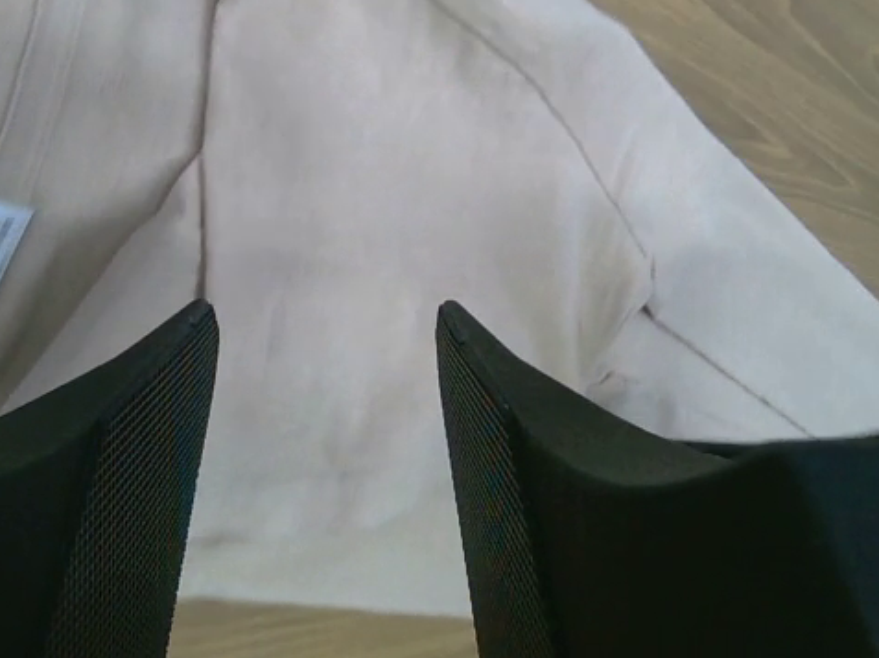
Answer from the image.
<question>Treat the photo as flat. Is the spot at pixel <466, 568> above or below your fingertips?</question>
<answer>below</answer>
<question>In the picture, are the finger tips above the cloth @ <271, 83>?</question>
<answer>no</answer>
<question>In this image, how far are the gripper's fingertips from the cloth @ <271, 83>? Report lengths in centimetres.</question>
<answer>8.5 cm</answer>
